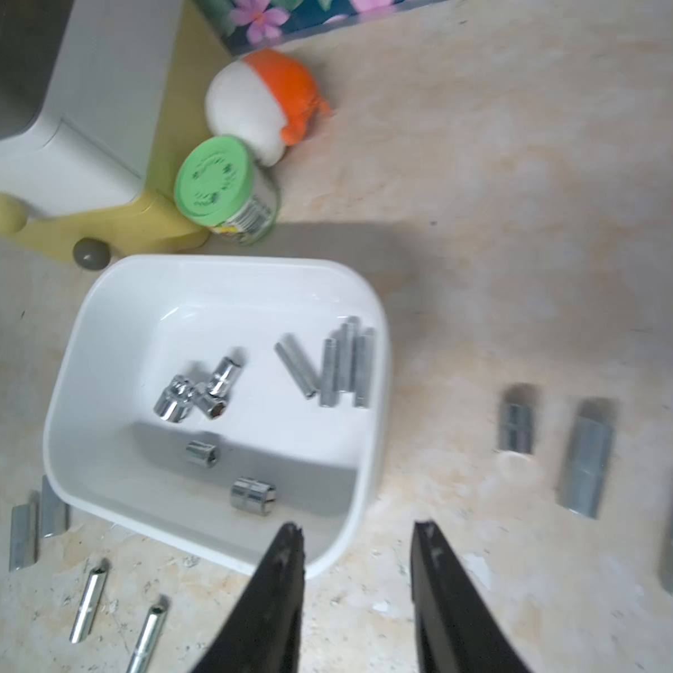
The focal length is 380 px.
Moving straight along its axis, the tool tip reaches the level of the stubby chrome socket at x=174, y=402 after 18.2 cm.
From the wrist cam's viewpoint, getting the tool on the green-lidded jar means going up.
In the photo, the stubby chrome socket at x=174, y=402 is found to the left of the gripper.
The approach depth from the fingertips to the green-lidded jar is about 23.4 cm.
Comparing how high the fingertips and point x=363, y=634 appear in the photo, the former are higher.
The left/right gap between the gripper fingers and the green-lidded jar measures 9.2 cm left.
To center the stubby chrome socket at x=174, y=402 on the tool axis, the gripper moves 13.8 cm left and 9.7 cm down.
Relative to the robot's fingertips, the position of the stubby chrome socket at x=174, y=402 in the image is higher.
